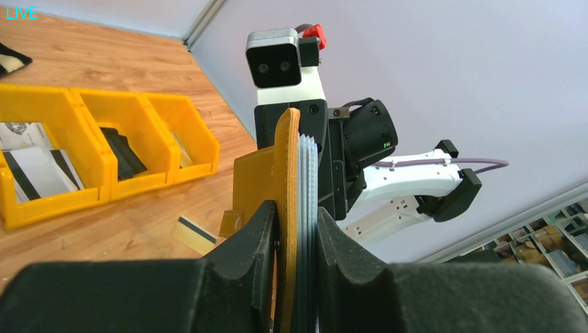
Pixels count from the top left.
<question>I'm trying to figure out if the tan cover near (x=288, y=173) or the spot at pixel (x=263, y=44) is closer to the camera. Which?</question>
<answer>The tan cover near (x=288, y=173).</answer>
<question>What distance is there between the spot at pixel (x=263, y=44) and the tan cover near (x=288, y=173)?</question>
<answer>147 mm.</answer>
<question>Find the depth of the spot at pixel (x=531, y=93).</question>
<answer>699 mm.</answer>
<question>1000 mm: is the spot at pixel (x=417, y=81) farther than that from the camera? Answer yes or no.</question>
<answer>No.</answer>
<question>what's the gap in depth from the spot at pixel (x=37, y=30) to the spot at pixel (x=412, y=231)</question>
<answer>322 mm.</answer>
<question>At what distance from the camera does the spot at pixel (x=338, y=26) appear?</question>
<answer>825 mm.</answer>
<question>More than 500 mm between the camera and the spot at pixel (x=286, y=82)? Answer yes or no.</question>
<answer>No.</answer>
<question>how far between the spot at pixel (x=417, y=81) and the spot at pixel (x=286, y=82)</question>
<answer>642 mm.</answer>
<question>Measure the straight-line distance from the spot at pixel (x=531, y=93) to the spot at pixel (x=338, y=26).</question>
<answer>508 mm.</answer>
